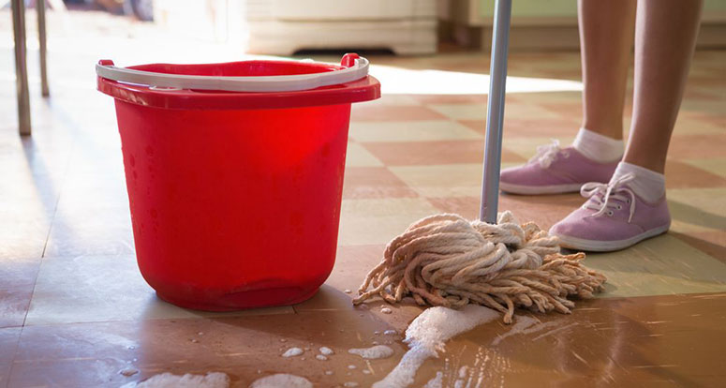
How far from the camera would you say the red plastic bucket at (235, 181) is?
[A] 0.70m [B] 1.02m [C] 1.50m
=> C
how far is the bucket rim at (248, 98) from pixel (141, 206) in real life
[A] 0.20m [B] 0.30m
=> A
Next, the distance between the sneaker shoelace at (609, 196) and the white bucket handle at (236, 82).
[A] 2.66m [B] 0.65m [C] 0.32m [D] 1.31m
=> B
I wonder if the sneaker shoelace at (609, 196) is further away from the camera than the bucket rim at (248, 98).
[A] No [B] Yes
=> B
hey which is further back, the white sock at (643, 181) or the white bucket handle at (236, 82)
[A] the white sock [B] the white bucket handle
=> A
